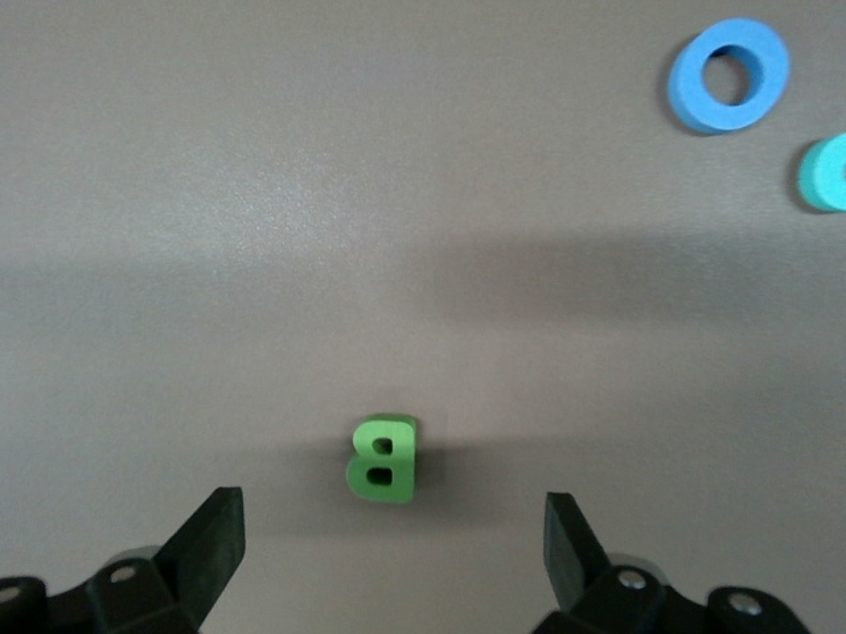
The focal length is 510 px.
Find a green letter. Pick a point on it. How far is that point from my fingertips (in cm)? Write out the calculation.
Where the fingertips would meet: at (394, 516), depth ~ 16.4 cm
Green letter: at (380, 472), depth ~ 19.2 cm
Ahead = object depth - fingertip depth = 19.2 - 16.4 = 2.8 cm
Right of the fingertips ~ -0.7 cm
Down from the fingertips ~ -0.6 cm
Total distance = sqrt(ahead**2 + right**2 + down**2) = sqrt(2.8**2 + (-0.7)**2 + (-0.6)**2) = 2.9 cm
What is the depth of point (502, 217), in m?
0.177
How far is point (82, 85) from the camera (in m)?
0.181
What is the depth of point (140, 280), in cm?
19.0
